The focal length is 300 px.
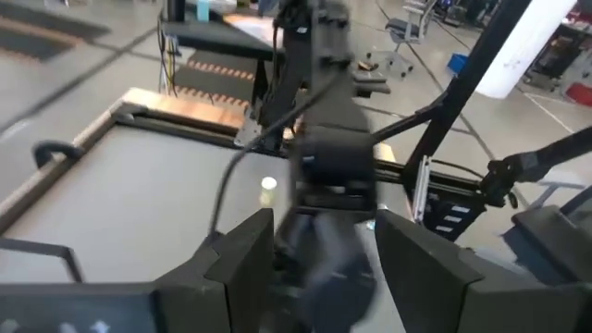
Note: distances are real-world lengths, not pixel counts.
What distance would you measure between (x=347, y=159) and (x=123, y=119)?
0.640m

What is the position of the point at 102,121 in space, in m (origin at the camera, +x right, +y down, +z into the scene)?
(-0.445, -0.108, 0.673)

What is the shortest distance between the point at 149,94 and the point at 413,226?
0.879 meters

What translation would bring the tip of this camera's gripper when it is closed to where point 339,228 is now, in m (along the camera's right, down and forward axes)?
(0.021, 0.028, 0.125)

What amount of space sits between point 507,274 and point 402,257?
26mm

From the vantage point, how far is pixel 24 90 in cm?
197.3

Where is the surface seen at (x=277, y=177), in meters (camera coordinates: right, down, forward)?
(-0.049, 0.018, 0.686)

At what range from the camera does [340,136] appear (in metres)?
0.267

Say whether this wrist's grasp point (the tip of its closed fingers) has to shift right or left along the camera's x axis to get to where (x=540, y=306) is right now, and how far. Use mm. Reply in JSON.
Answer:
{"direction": "right", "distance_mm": 24}

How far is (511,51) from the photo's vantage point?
3.556 m

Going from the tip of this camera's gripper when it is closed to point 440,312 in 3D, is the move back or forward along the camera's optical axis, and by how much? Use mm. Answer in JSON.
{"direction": "back", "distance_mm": 43}

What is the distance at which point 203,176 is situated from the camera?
640 millimetres

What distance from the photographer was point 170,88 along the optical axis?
1199mm

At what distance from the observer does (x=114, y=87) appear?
2220 millimetres

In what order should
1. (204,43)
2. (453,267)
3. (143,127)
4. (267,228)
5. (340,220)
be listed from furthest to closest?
(204,43) > (143,127) > (340,220) > (267,228) > (453,267)

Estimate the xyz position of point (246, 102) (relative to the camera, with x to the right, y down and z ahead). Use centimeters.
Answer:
(-43.3, -55.6, 248.7)

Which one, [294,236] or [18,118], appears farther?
[18,118]

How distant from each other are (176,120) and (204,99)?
5.696 ft

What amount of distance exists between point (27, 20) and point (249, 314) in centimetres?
378.6

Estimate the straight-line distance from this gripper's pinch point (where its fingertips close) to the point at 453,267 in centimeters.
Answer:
5.1

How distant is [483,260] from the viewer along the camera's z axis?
68mm

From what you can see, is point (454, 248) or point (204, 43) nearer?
point (454, 248)

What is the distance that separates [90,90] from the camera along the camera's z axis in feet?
7.010

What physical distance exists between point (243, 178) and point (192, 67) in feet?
7.896

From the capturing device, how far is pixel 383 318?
19.46 inches

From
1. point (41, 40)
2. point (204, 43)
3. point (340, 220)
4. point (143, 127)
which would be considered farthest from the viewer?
point (41, 40)
